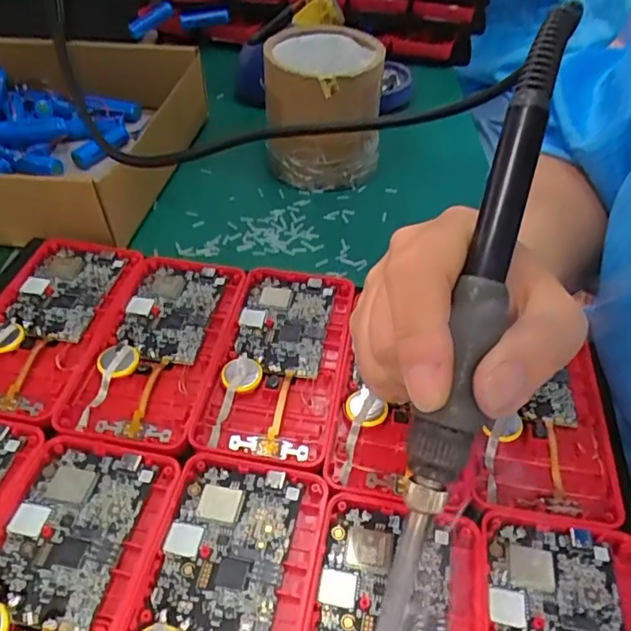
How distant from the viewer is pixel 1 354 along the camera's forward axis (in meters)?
0.278

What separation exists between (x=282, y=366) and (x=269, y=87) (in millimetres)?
204

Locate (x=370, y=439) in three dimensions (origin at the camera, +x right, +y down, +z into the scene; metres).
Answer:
(0.025, 0.057, 0.256)

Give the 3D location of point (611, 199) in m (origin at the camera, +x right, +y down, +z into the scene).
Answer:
(0.163, -0.064, 0.307)

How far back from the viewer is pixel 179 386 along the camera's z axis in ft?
0.880

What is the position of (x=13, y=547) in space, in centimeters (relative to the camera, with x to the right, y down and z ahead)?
(-11.6, 8.9, 21.3)

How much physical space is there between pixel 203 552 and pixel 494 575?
11.2cm

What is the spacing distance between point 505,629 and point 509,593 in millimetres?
13

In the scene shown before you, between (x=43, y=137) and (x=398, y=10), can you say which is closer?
(x=43, y=137)

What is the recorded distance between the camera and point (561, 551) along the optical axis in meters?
0.219

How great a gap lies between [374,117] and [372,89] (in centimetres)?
2.6

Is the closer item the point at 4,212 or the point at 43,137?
the point at 4,212

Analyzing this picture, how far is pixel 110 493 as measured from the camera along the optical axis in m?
0.230

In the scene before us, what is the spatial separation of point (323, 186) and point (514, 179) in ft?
0.855

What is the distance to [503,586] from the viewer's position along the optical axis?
0.687ft

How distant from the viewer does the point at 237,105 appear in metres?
0.531

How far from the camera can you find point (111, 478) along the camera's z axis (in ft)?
0.770

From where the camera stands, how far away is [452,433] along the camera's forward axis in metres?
0.163

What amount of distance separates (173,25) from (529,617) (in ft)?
2.130

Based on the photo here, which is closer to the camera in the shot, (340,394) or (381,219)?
(340,394)

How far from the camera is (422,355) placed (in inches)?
6.28

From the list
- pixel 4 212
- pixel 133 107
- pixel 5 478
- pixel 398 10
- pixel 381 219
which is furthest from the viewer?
pixel 398 10

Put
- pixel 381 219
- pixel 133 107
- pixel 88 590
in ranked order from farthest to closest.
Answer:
1. pixel 133 107
2. pixel 381 219
3. pixel 88 590
